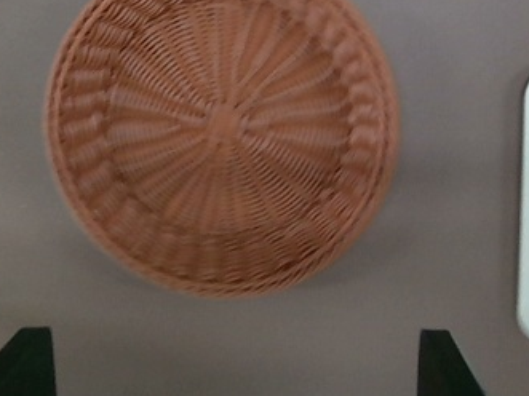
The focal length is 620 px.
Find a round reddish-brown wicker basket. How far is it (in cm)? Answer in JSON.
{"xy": [224, 123], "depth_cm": 55.3}
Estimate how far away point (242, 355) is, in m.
0.603
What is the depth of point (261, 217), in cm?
56.6
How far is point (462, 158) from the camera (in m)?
0.566
